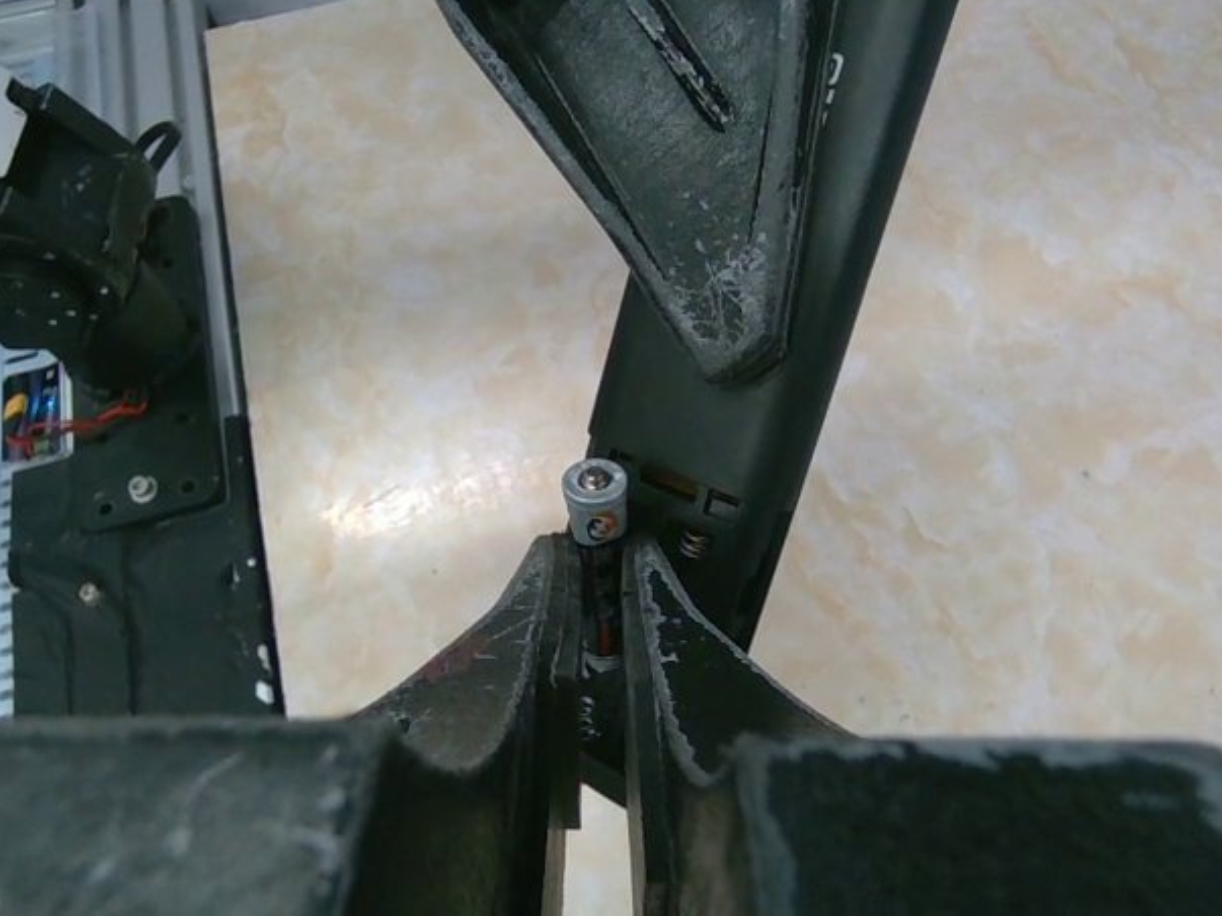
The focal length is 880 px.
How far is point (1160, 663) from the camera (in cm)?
39.2
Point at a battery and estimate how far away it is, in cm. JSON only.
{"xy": [596, 501], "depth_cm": 13.1}
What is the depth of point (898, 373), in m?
0.46
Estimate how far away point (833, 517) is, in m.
0.42
